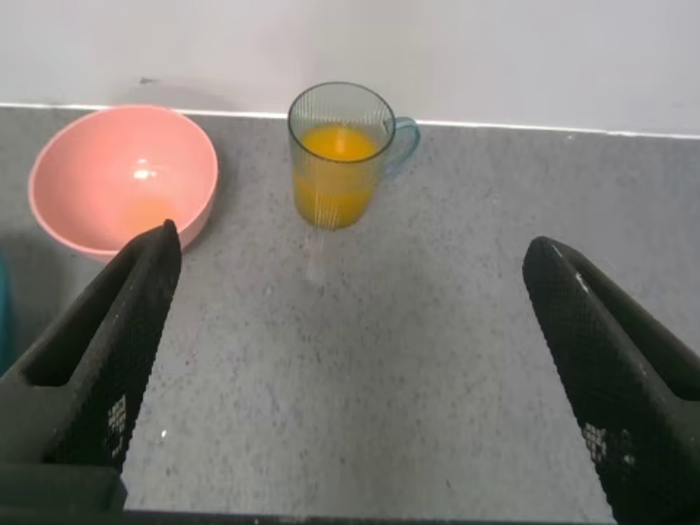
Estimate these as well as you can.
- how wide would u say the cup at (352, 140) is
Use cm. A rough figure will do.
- 9 centimetres.
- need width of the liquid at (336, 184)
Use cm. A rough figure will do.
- 7 centimetres.
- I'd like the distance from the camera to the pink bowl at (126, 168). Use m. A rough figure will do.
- 0.43 metres.
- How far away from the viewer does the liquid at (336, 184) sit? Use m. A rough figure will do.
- 0.38 metres.
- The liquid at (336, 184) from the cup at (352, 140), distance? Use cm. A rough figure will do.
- 5 centimetres.
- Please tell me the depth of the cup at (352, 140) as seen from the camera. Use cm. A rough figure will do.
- 40 centimetres.
